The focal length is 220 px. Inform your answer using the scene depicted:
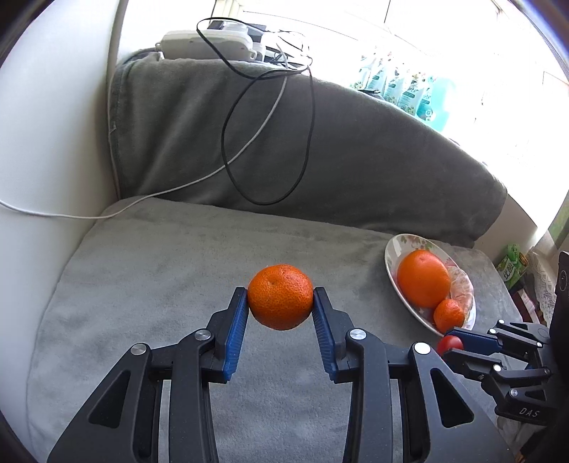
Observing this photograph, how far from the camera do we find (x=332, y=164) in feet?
0.927

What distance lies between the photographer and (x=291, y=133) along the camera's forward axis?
0.250 m

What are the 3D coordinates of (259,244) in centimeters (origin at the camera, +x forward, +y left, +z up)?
(25.8, 2.5, -0.9)

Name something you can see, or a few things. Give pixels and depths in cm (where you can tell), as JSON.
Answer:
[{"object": "mandarin", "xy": [280, 296], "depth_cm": 10.5}, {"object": "white wall panel", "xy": [46, 142]}, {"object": "grey backrest", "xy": [356, 150], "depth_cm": 26.9}]

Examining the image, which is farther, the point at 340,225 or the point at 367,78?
the point at 367,78

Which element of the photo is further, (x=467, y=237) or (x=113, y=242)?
(x=467, y=237)

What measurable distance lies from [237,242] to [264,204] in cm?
6.7

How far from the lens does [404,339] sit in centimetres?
19.8

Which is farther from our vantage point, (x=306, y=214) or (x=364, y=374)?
(x=306, y=214)

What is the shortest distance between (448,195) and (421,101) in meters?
0.461

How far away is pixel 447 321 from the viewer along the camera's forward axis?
0.170 metres

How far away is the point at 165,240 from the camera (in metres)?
0.226

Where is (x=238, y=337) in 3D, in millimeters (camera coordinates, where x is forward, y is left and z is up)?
(87, 18, -44)

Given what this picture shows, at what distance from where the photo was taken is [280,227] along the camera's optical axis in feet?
0.949

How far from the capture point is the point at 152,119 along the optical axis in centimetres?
20.8

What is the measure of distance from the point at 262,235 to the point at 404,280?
0.597 feet

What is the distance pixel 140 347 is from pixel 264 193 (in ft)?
0.875

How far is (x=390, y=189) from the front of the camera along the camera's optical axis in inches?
12.52
